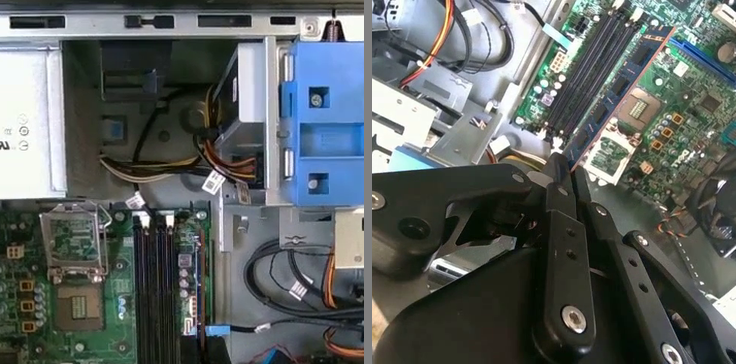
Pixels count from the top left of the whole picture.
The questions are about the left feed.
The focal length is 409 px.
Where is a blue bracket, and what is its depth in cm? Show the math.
Position in the image: (326, 121)
Opposite edges: (326, 42), (326, 205)
Span in pixels = 205 - 42 = 163 px
Real span ≈ 8.1 cm
Distance = focal length × real span / span in pixels = 409 × 8.1 / 163 = 20.3 cm
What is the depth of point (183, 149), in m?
0.36
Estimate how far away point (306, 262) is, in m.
0.38
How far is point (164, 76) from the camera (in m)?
0.21
